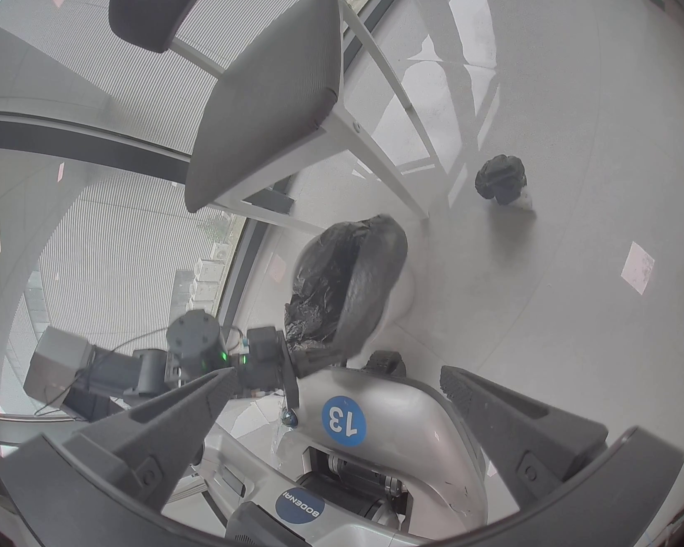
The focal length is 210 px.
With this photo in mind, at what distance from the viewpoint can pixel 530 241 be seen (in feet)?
1.27

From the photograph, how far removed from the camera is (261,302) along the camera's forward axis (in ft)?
2.96

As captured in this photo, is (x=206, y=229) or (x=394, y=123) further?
(x=206, y=229)

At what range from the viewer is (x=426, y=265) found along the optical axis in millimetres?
527

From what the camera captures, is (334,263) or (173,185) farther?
(173,185)

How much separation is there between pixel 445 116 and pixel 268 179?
1.743 feet

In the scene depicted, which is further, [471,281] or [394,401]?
[471,281]

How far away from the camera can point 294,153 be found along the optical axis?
25.0cm

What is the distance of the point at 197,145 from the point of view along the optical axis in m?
0.34

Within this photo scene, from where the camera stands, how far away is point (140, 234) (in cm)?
59.7

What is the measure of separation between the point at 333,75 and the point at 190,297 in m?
1.06

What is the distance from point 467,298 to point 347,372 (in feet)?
1.06

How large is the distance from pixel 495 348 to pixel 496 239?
0.823 feet

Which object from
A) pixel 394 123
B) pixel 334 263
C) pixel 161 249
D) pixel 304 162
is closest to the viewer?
pixel 304 162

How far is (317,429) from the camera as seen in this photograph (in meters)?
0.38

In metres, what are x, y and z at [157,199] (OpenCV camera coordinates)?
(-0.658, -0.259, 0.590)

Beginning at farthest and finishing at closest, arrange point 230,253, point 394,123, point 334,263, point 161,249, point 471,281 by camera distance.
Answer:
point 230,253, point 161,249, point 394,123, point 471,281, point 334,263

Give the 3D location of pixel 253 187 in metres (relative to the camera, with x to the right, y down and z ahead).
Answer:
(-0.153, -0.147, 0.336)

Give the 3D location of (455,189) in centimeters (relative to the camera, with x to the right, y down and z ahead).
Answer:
(28.7, -21.0, 48.3)

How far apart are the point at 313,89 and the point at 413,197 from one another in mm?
301

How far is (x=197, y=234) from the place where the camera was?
779 mm

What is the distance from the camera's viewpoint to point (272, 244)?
0.87 meters
